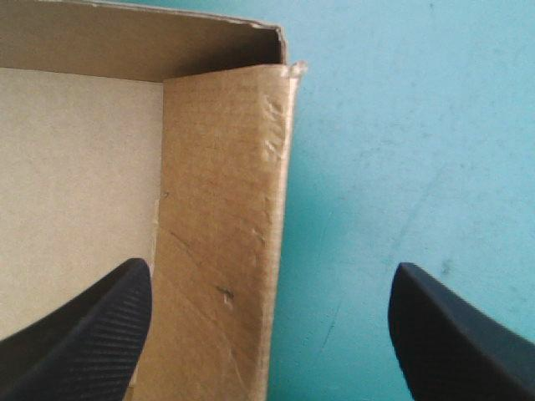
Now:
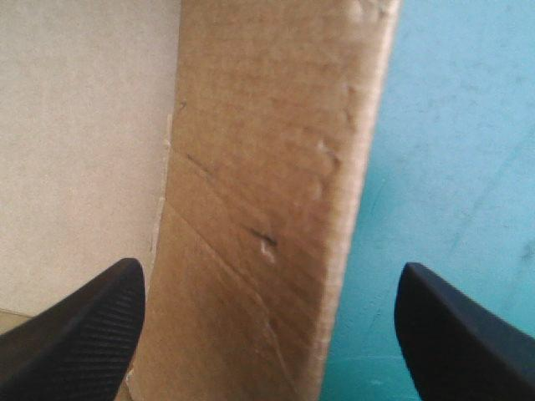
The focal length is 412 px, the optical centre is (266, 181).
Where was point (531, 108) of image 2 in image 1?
[436, 156]
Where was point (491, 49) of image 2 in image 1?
[403, 114]
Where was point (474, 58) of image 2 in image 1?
[391, 121]
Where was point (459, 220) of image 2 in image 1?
[390, 244]
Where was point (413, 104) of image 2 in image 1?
[348, 154]
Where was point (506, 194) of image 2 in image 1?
[424, 222]
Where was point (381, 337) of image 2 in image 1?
[336, 346]
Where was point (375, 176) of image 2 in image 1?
[324, 211]
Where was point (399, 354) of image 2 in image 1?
[352, 361]
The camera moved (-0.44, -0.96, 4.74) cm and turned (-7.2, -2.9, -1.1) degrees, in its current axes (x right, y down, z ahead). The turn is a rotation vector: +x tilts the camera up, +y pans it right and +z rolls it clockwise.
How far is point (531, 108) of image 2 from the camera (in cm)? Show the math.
In image 1: (436, 156)
Lens distortion: small
With the camera's turn undone = (436, 156) rotated by (7.2, 2.9, 1.1) degrees = (465, 106)
Shift in x = 465 - 531 = -66 px
Pixels from centre = 465 - 266 = 199 px
Depth = (focal length * move right - pixels from centre * move ahead) / shift = (412 * (-0.44) - 199 * 4.74) / (-66) = (-181.28 - 943.26) / (-66) = -1124.54 / (-66) = 17.0 cm
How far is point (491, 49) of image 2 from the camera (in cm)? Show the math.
In image 1: (403, 114)
Lens distortion: small
With the camera's turn undone = (403, 114) rotated by (7.2, 2.9, 1.1) degrees = (433, 61)
Shift in x = 433 - 491 = -58 px
Pixels from centre = 433 - 266 = 167 px
Depth = (focal length * move right - pixels from centre * move ahead) / shift = (412 * (-0.44) - 167 * 4.74) / (-58) = (-181.28 - 791.58) / (-58) = -972.86 / (-58) = 16.8 cm
